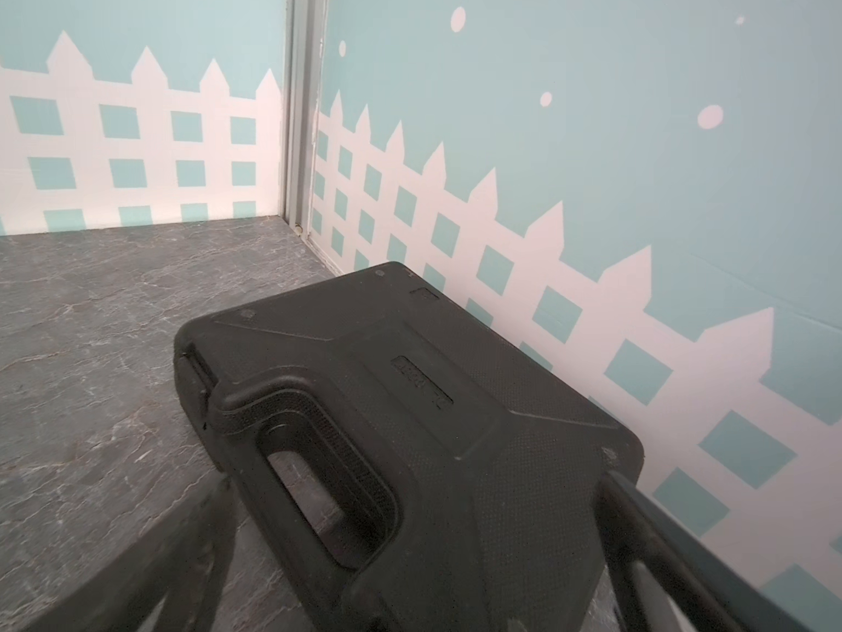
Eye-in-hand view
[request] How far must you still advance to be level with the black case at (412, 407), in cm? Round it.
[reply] 9 cm
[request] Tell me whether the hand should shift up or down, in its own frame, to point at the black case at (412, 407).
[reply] down
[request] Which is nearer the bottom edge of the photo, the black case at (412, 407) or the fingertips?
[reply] the fingertips
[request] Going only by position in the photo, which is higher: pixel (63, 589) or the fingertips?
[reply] the fingertips
